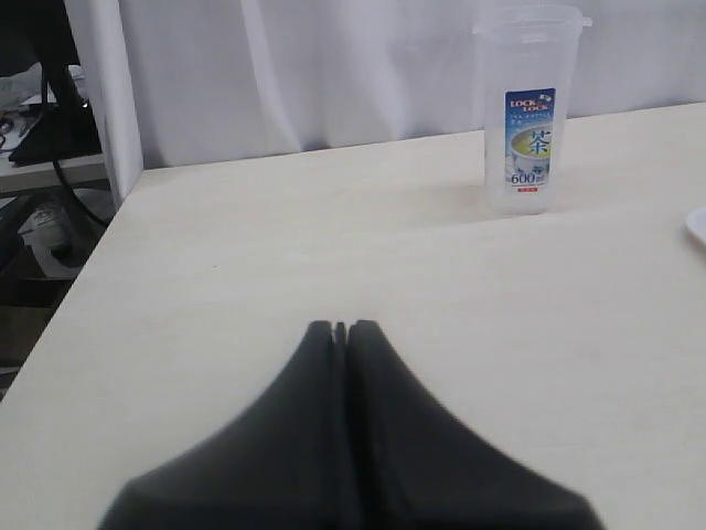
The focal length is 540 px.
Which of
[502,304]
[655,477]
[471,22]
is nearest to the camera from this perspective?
[655,477]

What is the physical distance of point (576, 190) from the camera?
1.756ft

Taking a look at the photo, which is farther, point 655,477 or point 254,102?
point 254,102

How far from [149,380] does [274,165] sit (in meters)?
0.35

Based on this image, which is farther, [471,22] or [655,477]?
[471,22]

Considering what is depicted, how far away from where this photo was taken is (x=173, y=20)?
593mm

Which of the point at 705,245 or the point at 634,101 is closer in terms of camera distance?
the point at 705,245

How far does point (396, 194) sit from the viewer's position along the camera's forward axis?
569 millimetres

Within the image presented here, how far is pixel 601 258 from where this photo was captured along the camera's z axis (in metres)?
0.44

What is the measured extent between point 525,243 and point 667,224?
122 millimetres

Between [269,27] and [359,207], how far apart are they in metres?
0.23

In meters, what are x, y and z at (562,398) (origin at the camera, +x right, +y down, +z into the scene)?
(0.126, 0.094, 0.328)

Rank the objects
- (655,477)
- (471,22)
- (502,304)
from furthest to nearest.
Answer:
(471,22) > (502,304) > (655,477)

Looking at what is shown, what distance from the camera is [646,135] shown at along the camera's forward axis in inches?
24.51

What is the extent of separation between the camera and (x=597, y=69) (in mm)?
666

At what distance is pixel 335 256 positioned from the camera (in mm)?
482

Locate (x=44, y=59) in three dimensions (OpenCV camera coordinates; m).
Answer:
(-0.421, -0.249, 0.754)

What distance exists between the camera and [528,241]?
471 millimetres

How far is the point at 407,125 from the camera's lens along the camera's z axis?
68.9cm

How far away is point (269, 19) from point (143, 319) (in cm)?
35.8

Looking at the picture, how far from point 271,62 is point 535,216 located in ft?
1.13

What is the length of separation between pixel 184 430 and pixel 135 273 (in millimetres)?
201

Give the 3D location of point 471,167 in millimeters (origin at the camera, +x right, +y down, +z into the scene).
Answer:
(134, -81, 606)
